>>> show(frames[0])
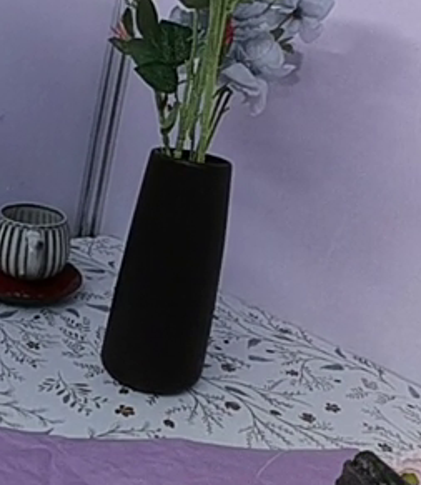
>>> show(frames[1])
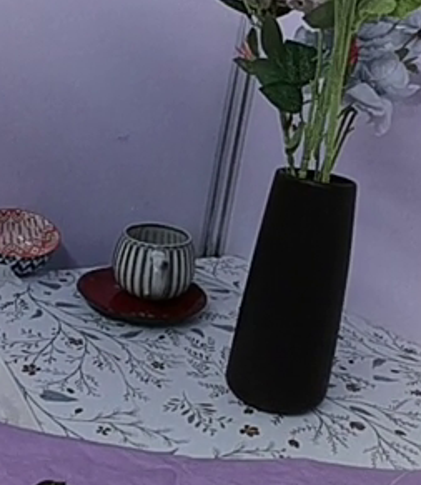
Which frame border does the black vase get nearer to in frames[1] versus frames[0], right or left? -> Right
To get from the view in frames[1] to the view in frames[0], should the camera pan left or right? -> Right
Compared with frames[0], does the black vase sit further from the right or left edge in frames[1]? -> Left
